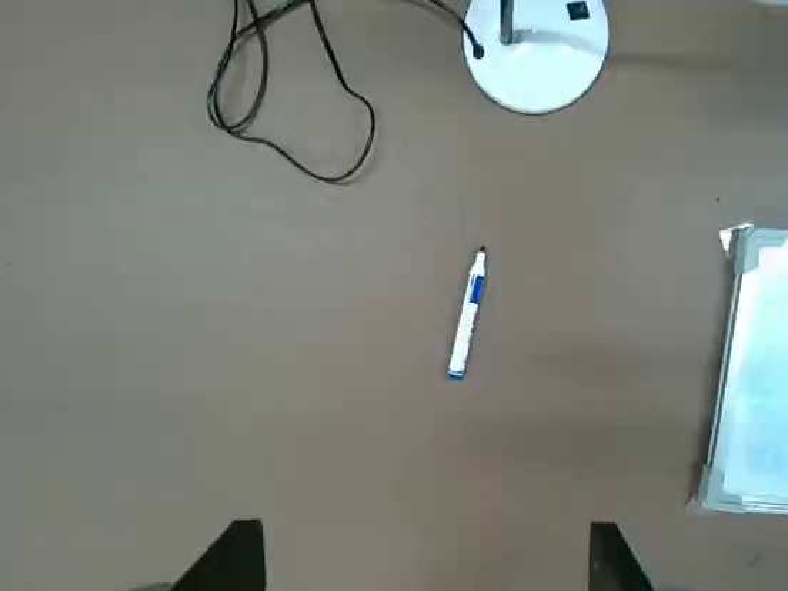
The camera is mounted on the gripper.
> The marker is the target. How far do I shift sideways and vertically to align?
Correction is 1.9 cm right and 7.8 cm up.
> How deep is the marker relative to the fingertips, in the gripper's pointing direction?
That'd be 40.7 cm.
